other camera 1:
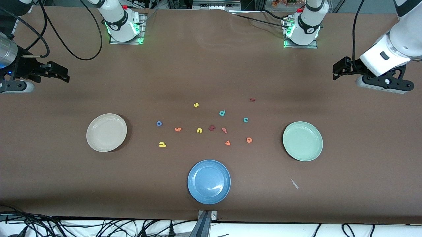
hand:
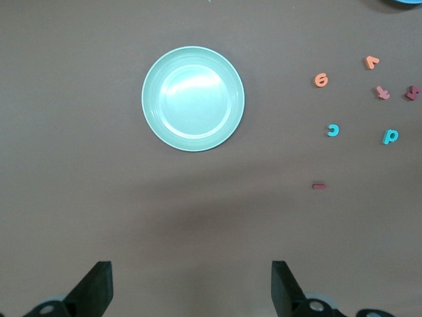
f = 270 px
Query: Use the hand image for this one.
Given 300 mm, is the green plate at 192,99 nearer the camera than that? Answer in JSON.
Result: {"value": false}
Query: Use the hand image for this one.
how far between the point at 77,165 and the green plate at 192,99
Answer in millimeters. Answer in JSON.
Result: {"value_mm": 276}
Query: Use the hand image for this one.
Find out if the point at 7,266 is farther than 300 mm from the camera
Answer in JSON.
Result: {"value": true}
